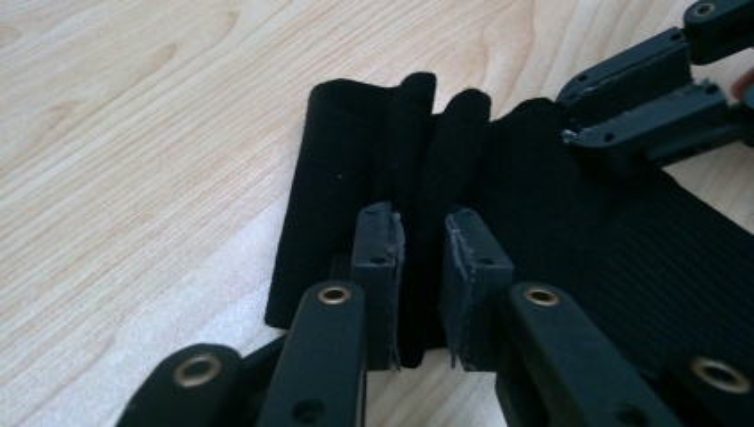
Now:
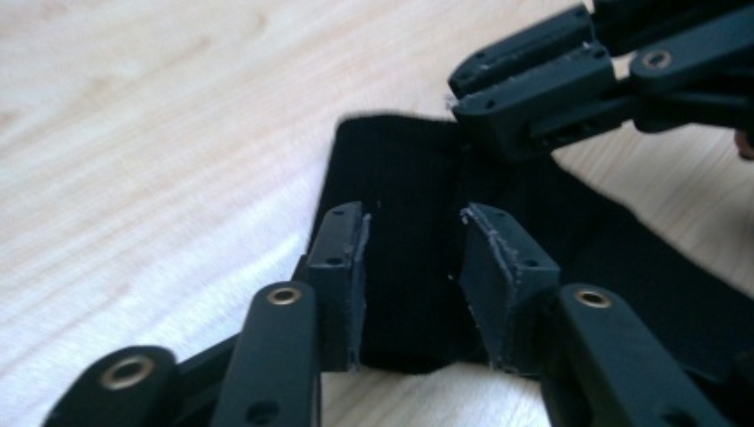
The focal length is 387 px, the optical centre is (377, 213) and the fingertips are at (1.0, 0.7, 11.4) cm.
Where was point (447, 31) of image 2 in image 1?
[438, 6]
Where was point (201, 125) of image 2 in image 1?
[177, 143]
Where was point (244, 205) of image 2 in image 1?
[235, 229]
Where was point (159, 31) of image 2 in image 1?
[122, 43]
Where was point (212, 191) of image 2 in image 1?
[197, 217]
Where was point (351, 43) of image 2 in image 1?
[332, 27]
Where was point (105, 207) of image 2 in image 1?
[79, 250]
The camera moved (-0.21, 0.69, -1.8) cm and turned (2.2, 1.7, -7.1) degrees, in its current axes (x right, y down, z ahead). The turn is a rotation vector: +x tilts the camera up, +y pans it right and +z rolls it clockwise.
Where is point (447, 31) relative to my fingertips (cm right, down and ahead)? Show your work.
Same point in image 1: (438, 6)
Lens distortion: small
With the camera's turn undone = (438, 6) rotated by (-2.2, -1.7, 7.1) degrees = (449, 34)
Shift in y = 34 − 31 = 3 px, too small to triangulate
Estimated depth ≈ 21.7 cm
Right of the camera = (x − centre x) × depth ÷ focal length = (447 − 377) × 21.7 ÷ 387 = 3.9 cm
Down from the camera = (y − centre y) × depth ÷ focal length = (31 − 213) × 21.7 ÷ 387 = -10.2 cm
From the fingertips = (right, down, depth) − fingertips = (3.9, -10.2, 21.7) − (1.0, 0.7, 11.4) = (2.9, -10.9, 10.3) cm
Would the fingertips close on that exact spot? no
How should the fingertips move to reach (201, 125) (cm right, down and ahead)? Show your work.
Same point in image 1: (177, 143)
Lens distortion: small
With the camera's turn undone = (177, 143) rotated by (-2.2, -1.7, 7.1) degrees = (173, 132)
Shift in x = 173 − 201 = -28 px
Pixels from centre = 173 − 377 = -204 px
Depth = (focal length × move right − pixels from centre × move ahead) ÷ shift = (387 × (-0.21) − (-204) × (-1.8)) ÷ (-28) = (-81.27 − 367.2) ÷ (-28) = -448.47 ÷ (-28) = 16.0 cm
Right of the camera = (x − centre x) × depth ÷ focal length = (201 − 377) × 16.0 ÷ 387 = -7.3 cm
Down from the camera = (y − centre y) × depth ÷ focal length = (125 − 213) × 16.0 ÷ 387 = -3.6 cm
From the fingertips = (right, down, depth) − fingertips = (-7.3, -3.6, 16.0) − (1.0, 0.7, 11.4) = (-8.3, -4.3, 4.6) cm
Would the fingertips close on that exact spot? no
